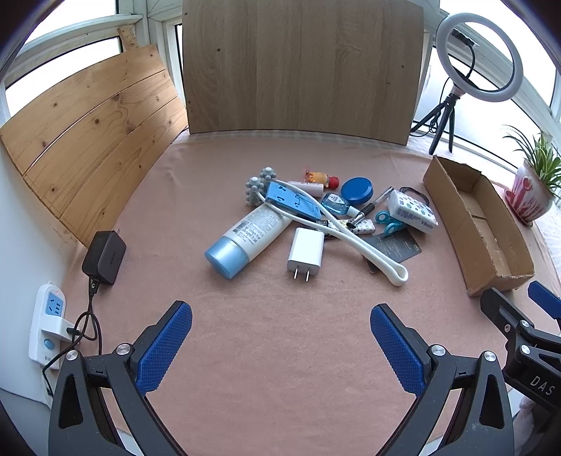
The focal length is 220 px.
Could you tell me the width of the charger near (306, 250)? 0.035 m
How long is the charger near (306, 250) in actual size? 0.052 m
